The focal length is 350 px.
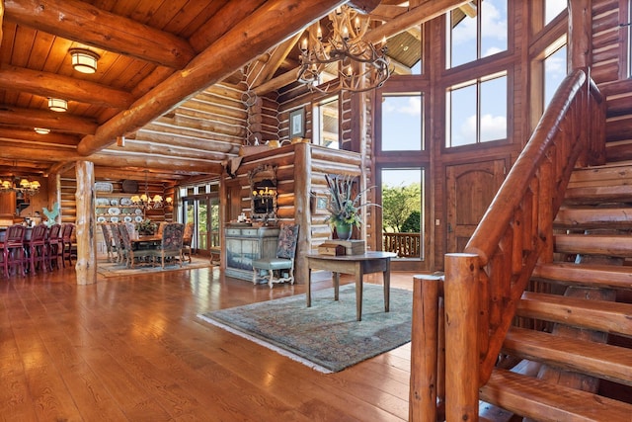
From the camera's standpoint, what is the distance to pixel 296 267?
6.94m

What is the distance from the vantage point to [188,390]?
8.43 ft

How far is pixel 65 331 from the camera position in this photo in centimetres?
396

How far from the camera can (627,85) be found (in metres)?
3.60

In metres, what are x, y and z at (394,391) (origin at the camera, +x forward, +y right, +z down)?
(2.54, 0.56, 1.30)

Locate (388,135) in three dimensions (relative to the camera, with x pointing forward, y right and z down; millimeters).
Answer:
(8570, 1753, -1813)

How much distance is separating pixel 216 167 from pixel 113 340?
6229mm

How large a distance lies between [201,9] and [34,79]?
2.42 metres

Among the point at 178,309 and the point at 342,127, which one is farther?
the point at 342,127

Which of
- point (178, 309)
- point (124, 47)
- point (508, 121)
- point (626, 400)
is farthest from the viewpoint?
point (508, 121)

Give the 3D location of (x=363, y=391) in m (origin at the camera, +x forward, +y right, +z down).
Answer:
(2.54, 0.34, 1.29)

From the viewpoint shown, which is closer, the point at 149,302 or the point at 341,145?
the point at 149,302

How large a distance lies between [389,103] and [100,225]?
10.6 meters

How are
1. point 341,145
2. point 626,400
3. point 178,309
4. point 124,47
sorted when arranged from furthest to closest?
point 341,145 → point 178,309 → point 124,47 → point 626,400

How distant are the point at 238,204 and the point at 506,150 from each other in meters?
6.47

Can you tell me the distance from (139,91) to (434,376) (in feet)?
14.8

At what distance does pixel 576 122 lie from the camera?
304 centimetres

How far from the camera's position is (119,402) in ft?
7.91

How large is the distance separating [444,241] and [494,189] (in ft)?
4.98

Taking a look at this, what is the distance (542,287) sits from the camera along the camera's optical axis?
8.30ft

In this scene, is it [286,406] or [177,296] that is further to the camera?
[177,296]

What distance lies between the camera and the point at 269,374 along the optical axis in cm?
284

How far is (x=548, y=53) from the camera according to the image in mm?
6492
